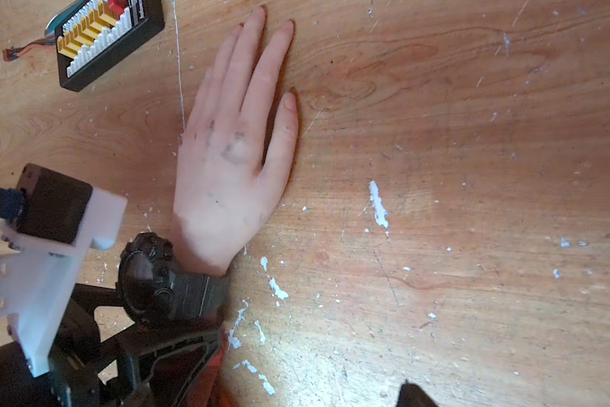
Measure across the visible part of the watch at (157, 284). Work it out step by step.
True size ~ 7.2 cm
Edge pixels: (120, 261), (213, 319)
Apparent size = sqrt((213 - 120)**2 + (319 - 261)**2) = 110 px
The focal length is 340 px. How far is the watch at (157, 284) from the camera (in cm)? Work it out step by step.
Depth = focal length * true size / apparent size = 340 * 7.2 / 110 = 22.3 cm
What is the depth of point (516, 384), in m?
0.17
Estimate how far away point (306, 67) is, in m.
0.24
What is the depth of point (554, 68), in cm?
17.0
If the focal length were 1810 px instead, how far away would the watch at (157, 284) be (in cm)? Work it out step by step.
Depth = focal length * true size / apparent size = 1810 * 7.2 / 110 = 118.5 cm
